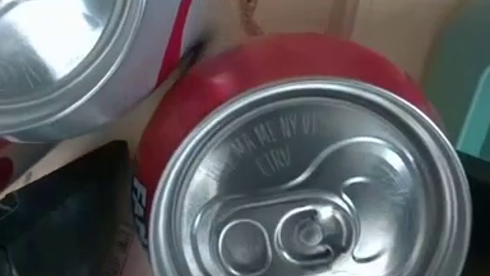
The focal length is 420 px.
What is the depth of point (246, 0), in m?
0.18
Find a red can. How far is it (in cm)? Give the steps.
Pixel: (306, 198)
Endpoints: (134, 177), (463, 177)
Size in the image = 463 - 134 = 329 px
Physical size ≈ 5.9 cm
Distance from the camera = focal length * physical size / size in the image = 420 * 5.9 / 329 = 7.5 cm
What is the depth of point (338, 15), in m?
0.18
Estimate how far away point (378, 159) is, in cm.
7.0
